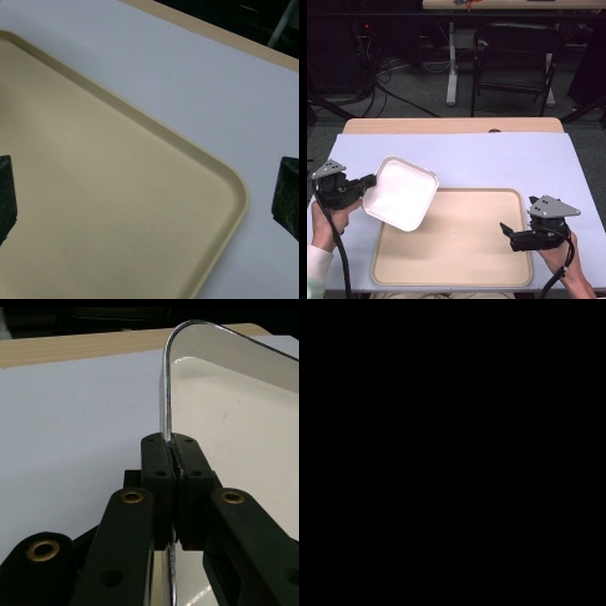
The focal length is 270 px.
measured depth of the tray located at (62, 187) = 218 millimeters.
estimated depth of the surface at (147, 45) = 394 millimeters.
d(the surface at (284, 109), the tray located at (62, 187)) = 269 millimeters.
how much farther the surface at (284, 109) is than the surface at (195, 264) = 138 millimeters.
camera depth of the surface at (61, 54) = 349 millimeters.
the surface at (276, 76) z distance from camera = 377 millimeters.
